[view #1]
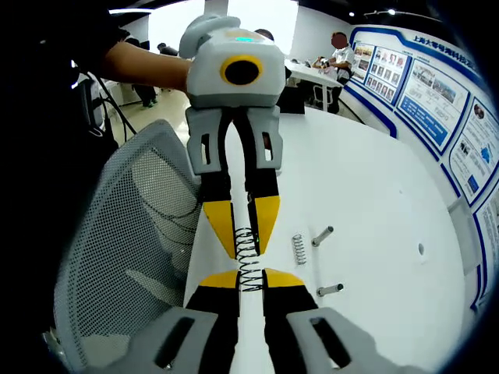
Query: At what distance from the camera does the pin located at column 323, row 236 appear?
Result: Roughly 24.2 centimetres
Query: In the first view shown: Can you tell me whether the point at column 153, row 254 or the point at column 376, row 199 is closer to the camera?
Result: The point at column 153, row 254
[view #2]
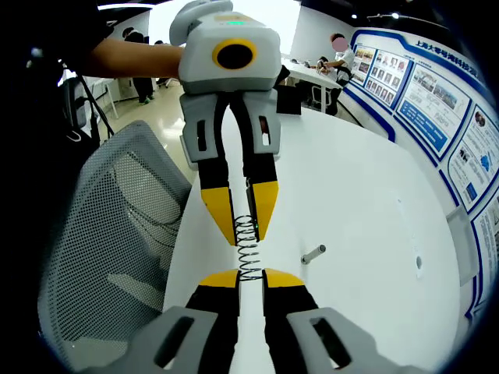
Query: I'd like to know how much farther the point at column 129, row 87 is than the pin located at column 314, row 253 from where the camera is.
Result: Roughly 212.3 centimetres
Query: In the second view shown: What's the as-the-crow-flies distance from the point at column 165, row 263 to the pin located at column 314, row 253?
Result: Roughly 25.3 centimetres
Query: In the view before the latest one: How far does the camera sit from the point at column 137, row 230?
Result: Roughly 20.3 centimetres
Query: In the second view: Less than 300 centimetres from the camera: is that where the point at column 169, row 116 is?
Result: Yes
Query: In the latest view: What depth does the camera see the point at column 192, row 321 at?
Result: Roughly 4.7 centimetres
